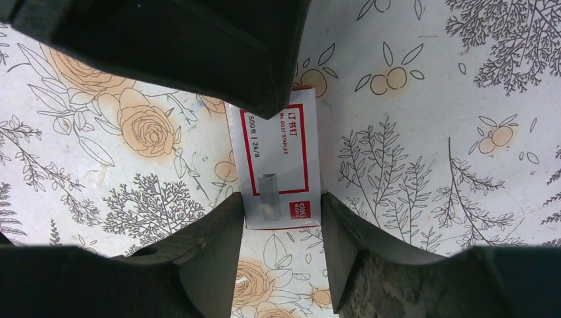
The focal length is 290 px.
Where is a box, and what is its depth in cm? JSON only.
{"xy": [273, 142], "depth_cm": 12.7}
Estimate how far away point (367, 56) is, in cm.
12.3
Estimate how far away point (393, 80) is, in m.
0.127
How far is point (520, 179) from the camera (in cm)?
14.5
